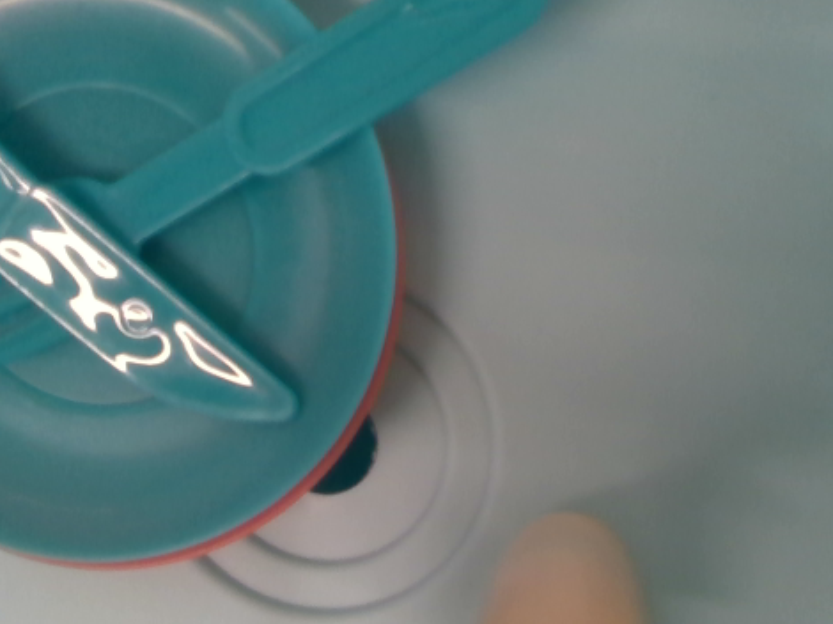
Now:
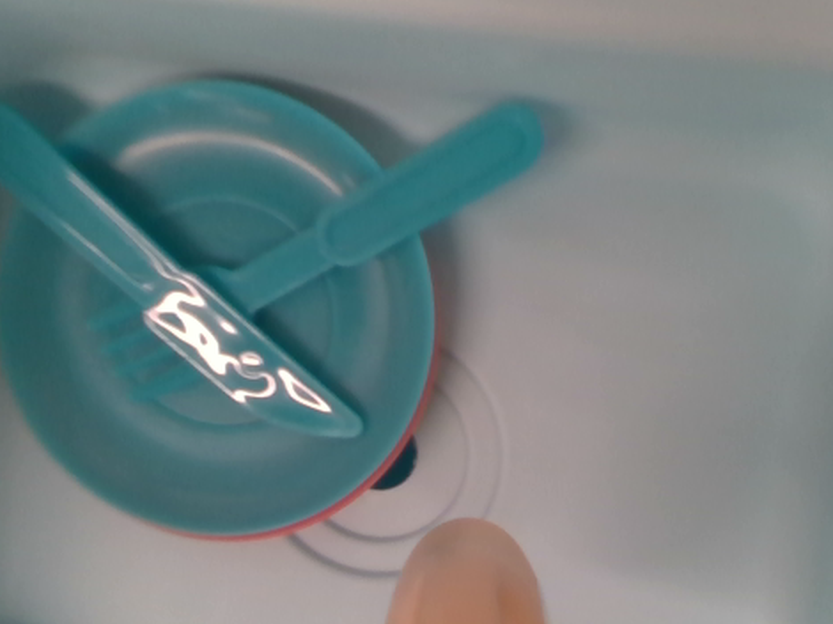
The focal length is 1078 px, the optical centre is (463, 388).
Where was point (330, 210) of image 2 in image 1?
[244, 91]
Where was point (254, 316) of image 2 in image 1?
[140, 249]
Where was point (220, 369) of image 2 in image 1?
[94, 325]
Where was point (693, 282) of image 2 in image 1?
[762, 200]
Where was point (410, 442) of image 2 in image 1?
[365, 427]
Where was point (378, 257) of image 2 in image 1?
[315, 162]
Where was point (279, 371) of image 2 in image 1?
[176, 327]
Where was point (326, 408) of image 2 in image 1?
[246, 380]
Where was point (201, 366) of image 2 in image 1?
[67, 320]
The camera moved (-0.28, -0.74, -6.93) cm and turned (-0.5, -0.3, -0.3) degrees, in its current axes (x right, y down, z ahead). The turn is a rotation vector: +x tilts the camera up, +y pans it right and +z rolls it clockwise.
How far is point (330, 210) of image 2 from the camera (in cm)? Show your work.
In image 1: (244, 91)
Lens distortion: small
Corrected for the turn = (244, 91) rotated by (0.5, 0.3, 0.3) degrees = (251, 80)
Shift in y = 80 − 210 = -130 px
Pixels from centre = 80 − 388 = -308 px
Depth = (focal length × move down − pixels from centre × move ahead) ÷ shift = (1078 × (-0.74) − (-308) × (-6.93)) ÷ (-130) = (-797.72 − 2134.44) ÷ (-130) = -2932.16 ÷ (-130) = 22.6 cm
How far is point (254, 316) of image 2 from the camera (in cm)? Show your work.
In image 1: (140, 249)
Lens distortion: small
Corrected for the turn = (140, 249) rotated by (0.5, 0.3, 0.3) degrees = (147, 238)
Shift in x = 147 − 254 = -107 px
Pixels from centre = 147 − 463 = -316 px
Depth = (focal length × move right − pixels from centre × move ahead) ÷ shift = (1078 × (-0.28) − (-316) × (-6.93)) ÷ (-107) = (-301.84 − 2189.88) ÷ (-107) = -2491.72 ÷ (-107) = 23.3 cm
